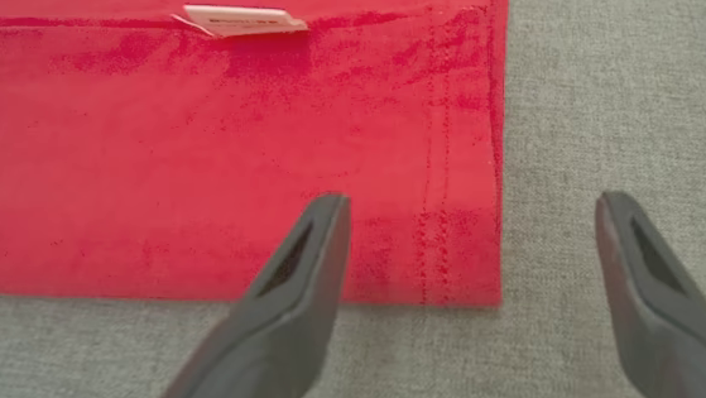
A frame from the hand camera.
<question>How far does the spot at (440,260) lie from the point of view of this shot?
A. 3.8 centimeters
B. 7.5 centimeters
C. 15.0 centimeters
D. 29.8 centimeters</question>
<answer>C</answer>
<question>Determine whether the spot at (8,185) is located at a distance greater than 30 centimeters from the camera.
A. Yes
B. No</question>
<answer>B</answer>
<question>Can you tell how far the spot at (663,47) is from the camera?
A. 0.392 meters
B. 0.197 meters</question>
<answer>B</answer>
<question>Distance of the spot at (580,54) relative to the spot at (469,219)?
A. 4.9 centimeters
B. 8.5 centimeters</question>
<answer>B</answer>
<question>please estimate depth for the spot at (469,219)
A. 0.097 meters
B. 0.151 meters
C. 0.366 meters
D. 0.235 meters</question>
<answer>B</answer>
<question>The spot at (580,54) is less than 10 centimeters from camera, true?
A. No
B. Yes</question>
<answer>A</answer>
